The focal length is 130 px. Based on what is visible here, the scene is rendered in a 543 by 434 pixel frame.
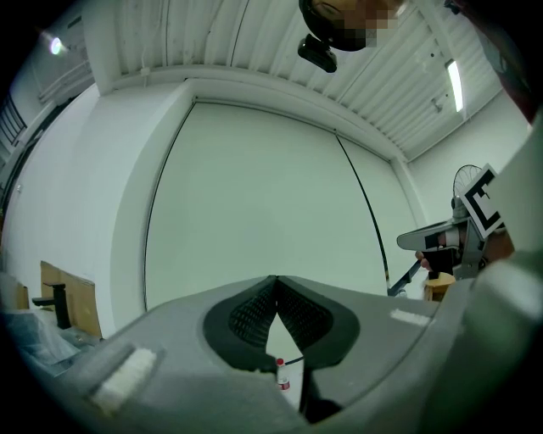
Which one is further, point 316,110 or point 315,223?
point 316,110

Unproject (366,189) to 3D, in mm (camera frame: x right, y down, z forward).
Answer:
(1043, -285, 1221)

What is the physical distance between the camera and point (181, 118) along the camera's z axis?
2.461 feet

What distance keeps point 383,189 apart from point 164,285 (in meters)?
2.323

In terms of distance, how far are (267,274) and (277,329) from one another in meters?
0.302

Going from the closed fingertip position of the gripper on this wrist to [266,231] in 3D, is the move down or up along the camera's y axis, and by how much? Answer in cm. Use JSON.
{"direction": "down", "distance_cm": 3.9}

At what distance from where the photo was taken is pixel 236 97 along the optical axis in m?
1.014

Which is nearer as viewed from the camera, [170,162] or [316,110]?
[170,162]

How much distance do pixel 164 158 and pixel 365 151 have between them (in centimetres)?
249.7

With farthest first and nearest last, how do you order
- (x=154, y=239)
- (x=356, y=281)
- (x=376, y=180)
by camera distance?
1. (x=376, y=180)
2. (x=356, y=281)
3. (x=154, y=239)

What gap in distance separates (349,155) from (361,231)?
0.997 m

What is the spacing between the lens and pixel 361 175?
1290 millimetres

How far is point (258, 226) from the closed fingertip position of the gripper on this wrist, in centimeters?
58.9

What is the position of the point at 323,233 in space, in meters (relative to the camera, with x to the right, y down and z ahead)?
(0.338, 0.123, 0.814)

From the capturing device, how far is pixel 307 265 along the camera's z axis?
699mm

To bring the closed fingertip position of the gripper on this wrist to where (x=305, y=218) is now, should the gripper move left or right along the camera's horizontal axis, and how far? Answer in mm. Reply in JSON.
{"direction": "right", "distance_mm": 205}

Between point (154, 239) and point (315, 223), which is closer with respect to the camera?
point (154, 239)

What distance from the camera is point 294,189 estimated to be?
86.9cm

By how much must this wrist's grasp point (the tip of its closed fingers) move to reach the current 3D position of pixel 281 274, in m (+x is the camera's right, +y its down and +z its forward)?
(0.036, 0.258, 0.525)

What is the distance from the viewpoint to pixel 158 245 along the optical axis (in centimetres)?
49.5

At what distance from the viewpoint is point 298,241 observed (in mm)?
735

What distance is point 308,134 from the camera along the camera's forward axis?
1.216 meters

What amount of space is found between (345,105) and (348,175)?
4.036 feet

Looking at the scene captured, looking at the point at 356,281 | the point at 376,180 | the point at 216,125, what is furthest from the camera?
the point at 376,180

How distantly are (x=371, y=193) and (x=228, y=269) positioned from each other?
61.52 inches

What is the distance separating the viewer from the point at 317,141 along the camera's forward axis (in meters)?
1.226

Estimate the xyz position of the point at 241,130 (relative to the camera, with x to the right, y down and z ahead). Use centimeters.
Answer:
(-26.1, -70.6, 93.2)
